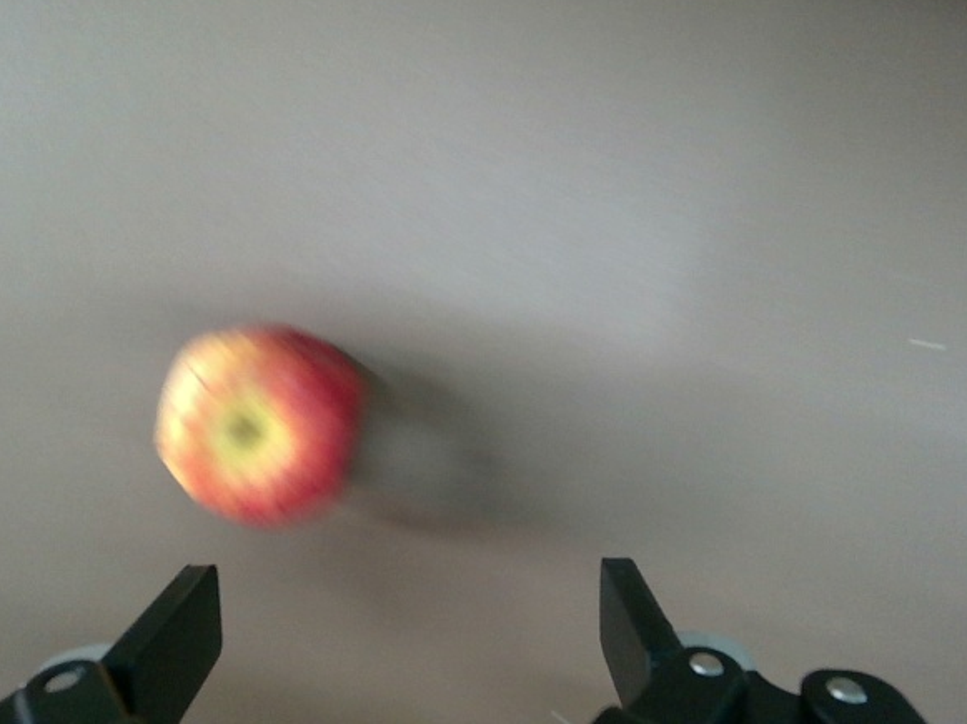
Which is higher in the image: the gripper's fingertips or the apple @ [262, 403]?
In the image, the apple @ [262, 403] appears higher than the gripper's fingertips.
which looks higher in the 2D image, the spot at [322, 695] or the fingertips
The fingertips are higher in the 2D image.
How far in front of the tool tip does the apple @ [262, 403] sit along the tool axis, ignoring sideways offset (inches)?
Something like 2in.
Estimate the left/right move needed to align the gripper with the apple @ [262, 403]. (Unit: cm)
About 5cm to the left.
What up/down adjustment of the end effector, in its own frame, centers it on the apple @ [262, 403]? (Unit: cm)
Go 3cm up.
